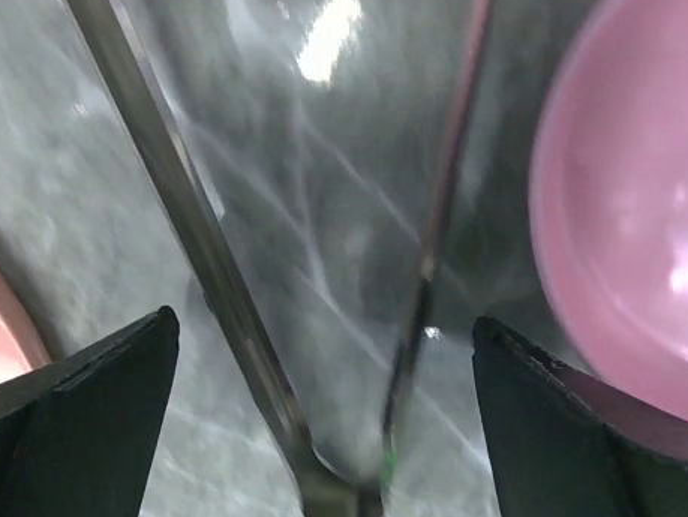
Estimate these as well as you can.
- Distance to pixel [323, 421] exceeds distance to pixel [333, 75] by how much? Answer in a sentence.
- Depth-wise, pixel [323, 421] exceeds pixel [333, 75] by 1.5 inches.
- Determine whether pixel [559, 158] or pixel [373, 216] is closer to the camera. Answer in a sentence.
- Of pixel [559, 158] and pixel [373, 216], the lower depth value goes to pixel [559, 158].
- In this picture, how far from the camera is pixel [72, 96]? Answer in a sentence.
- The z-distance from the camera to pixel [72, 96] is 5.6 inches.
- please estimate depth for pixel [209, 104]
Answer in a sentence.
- The camera is separated from pixel [209, 104] by 5.5 inches.
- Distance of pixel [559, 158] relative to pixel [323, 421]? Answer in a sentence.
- The 3D distance between pixel [323, 421] and pixel [559, 158] comes to 3.9 inches.
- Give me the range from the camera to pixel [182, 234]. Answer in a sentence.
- Seen from the camera, pixel [182, 234] lies at a depth of 6.0 inches.
